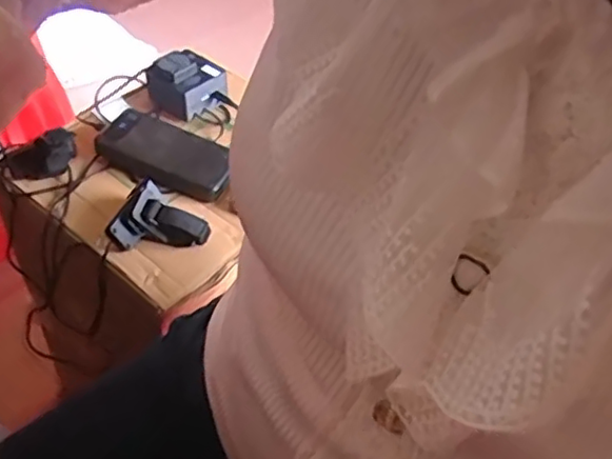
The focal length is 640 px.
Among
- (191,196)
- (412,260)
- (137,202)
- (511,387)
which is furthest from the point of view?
(191,196)

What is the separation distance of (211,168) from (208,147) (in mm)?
28

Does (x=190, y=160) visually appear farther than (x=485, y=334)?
Yes

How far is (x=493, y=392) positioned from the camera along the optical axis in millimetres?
179

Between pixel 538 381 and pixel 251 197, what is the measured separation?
0.148 metres

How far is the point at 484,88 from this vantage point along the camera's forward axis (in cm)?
18.7

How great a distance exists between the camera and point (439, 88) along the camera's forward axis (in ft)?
0.614

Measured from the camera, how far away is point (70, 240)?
67.4cm

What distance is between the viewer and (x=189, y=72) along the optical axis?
78.3 centimetres

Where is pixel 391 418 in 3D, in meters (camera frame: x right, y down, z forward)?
(0.035, 0.077, 0.262)

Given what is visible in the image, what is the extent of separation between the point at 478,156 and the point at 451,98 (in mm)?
19

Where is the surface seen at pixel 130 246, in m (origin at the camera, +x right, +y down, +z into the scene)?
(-0.177, 0.017, 0.647)

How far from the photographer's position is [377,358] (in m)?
0.228

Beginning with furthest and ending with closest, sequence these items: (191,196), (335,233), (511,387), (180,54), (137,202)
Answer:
(180,54), (191,196), (137,202), (335,233), (511,387)

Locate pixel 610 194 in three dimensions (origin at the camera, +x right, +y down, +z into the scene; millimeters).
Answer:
(80, -9, 169)

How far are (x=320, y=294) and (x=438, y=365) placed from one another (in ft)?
0.197

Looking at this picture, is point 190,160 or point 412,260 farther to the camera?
point 190,160

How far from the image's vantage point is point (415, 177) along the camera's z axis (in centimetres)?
19.4

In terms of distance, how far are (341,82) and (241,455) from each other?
0.259m

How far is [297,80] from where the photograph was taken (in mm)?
232

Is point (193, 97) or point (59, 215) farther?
point (193, 97)

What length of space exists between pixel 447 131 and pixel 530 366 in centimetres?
7.1

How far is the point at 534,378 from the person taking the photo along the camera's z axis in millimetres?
169
